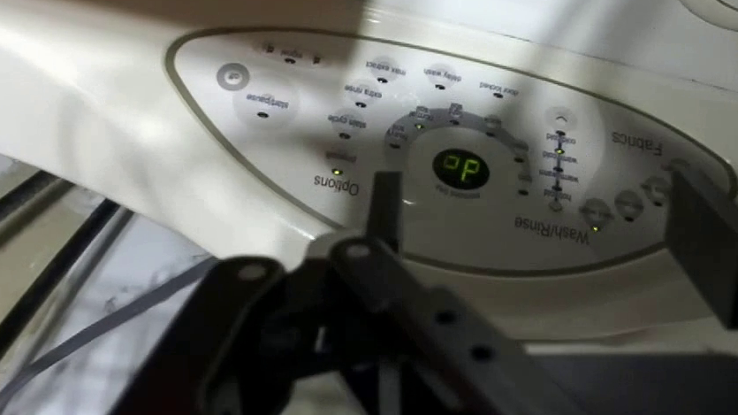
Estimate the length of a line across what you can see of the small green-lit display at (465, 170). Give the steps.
Actual size ≈ 3.4 cm
Edge pixels: (432, 162), (488, 176)
Apparent size = √((488 − 432)² + (176 − 162)²) = 58 px
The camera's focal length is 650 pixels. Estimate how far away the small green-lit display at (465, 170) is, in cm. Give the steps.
Distance from the camera = focal length × actual size ÷ apparent size = 650 × 3.4 ÷ 58 = 38.1 cm
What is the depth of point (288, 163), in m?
0.366
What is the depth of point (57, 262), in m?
0.593
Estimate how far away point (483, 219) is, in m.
0.369
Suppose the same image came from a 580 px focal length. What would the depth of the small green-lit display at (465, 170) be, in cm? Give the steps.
Distance from the camera = focal length × actual size ÷ apparent size = 580 × 3.4 ÷ 58 = 34.0 cm
